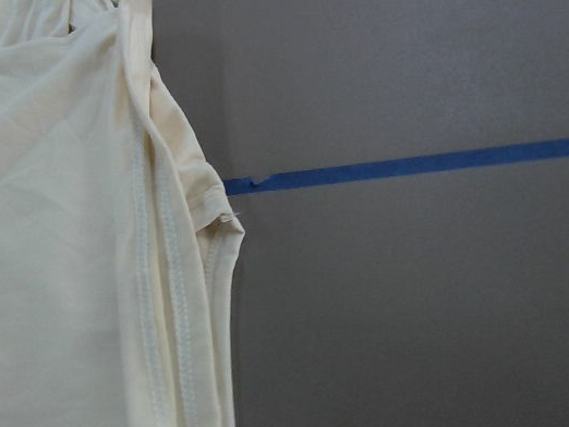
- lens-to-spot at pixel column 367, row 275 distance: 26.1 centimetres
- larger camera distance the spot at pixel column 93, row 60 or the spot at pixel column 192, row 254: The spot at pixel column 93, row 60
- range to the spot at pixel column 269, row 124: 29.9 centimetres
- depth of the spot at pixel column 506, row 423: 22.9 centimetres
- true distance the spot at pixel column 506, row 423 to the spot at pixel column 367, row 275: 9.0 centimetres
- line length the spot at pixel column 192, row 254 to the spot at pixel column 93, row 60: 15.3 centimetres
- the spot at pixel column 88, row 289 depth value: 27.8 centimetres
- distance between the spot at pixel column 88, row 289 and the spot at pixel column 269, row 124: 14.0 centimetres
